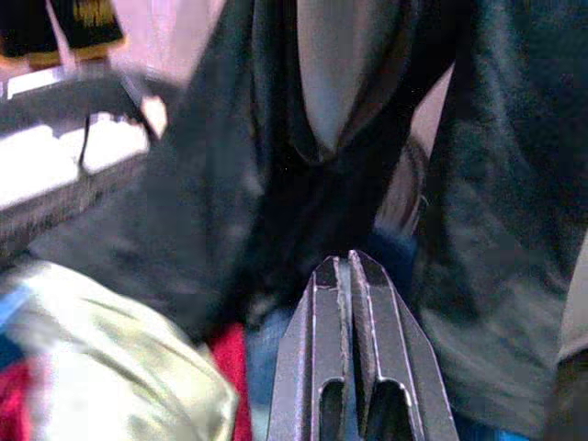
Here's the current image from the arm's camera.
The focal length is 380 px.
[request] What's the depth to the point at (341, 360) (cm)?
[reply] About 7.0 centimeters.
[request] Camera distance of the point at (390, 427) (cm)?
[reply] About 6.8 centimeters.
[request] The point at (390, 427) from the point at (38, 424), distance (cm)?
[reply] About 19.9 centimeters.
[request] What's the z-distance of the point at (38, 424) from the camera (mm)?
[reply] About 186 millimeters.
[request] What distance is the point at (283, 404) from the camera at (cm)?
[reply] About 6.5 centimeters.
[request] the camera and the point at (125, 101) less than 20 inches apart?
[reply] Yes.
